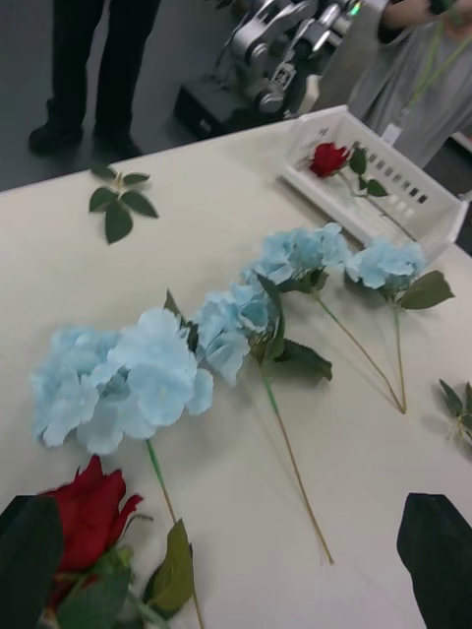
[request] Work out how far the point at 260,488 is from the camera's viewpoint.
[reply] 38.5 cm.
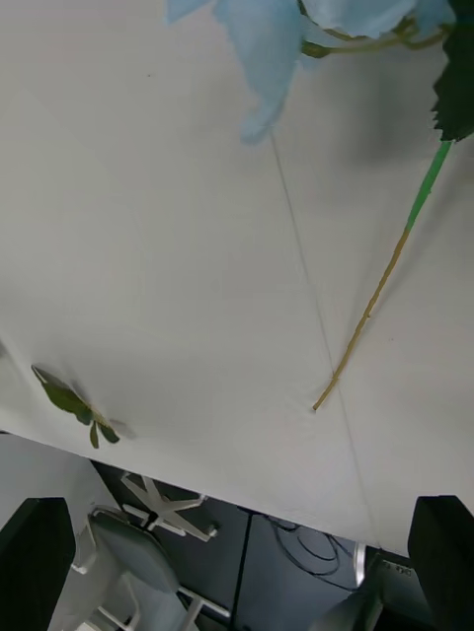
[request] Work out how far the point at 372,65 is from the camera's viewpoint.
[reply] 16.0 cm.
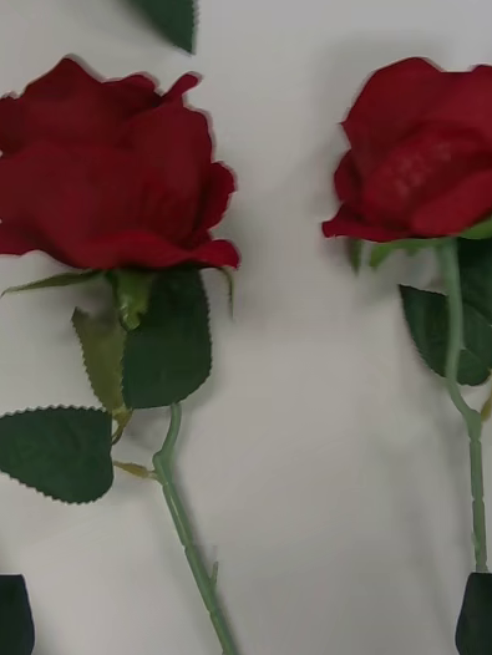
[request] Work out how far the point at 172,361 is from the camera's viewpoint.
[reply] 18.4 cm.
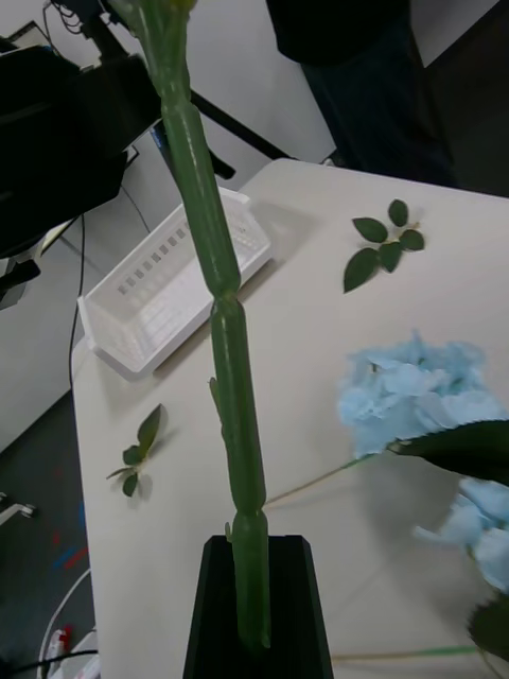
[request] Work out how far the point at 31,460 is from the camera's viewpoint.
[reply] 238.5 cm.
